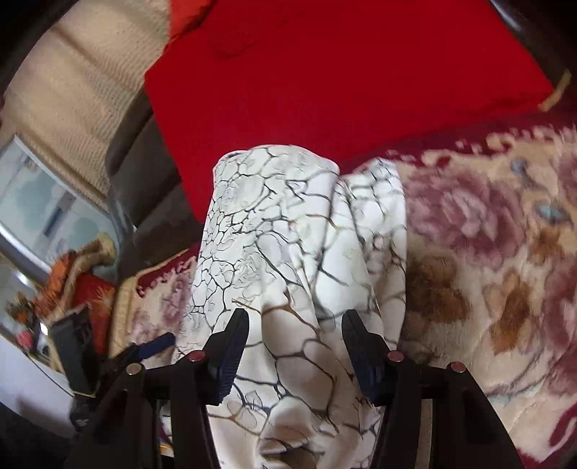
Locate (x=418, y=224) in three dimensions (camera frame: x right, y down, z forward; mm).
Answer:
(107, -25, 166)

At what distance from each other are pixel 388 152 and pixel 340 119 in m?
0.111

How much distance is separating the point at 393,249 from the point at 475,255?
73 mm

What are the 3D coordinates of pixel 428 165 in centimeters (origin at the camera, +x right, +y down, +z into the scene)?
(16.3, -10.6, 21.3)

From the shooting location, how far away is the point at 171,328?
375 mm

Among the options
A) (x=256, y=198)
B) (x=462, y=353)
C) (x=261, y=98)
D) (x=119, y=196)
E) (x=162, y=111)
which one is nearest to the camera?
(x=462, y=353)

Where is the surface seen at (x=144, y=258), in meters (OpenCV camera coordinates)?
(-0.592, 0.021, 0.746)

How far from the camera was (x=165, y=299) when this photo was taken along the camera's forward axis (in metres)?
0.470

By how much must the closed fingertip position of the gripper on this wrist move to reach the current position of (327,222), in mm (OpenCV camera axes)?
(25, -60, 35)

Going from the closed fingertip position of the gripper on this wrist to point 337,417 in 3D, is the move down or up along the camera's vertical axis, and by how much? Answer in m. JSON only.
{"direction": "down", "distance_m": 0.053}

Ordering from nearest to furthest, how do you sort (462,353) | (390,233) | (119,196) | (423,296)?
1. (462,353)
2. (423,296)
3. (390,233)
4. (119,196)

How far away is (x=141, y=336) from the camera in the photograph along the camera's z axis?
1.520 ft

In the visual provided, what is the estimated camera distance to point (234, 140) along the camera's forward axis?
40.5 cm

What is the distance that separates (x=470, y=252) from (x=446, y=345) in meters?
0.080

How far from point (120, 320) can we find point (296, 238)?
82.6 centimetres

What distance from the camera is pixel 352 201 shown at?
0.195 meters

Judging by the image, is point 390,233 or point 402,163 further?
point 402,163

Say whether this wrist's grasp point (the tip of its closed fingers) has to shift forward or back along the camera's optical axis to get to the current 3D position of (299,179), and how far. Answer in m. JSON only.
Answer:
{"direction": "forward", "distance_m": 0.061}

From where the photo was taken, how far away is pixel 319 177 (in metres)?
0.186

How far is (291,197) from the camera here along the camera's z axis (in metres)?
0.186

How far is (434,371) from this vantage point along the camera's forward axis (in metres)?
0.064

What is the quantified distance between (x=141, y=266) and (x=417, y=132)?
96.2cm

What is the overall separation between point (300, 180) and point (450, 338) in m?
0.172

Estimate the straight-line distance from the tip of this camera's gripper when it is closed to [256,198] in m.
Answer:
0.131

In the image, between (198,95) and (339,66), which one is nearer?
(339,66)

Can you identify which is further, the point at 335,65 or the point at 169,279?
the point at 169,279

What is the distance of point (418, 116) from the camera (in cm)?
26.2
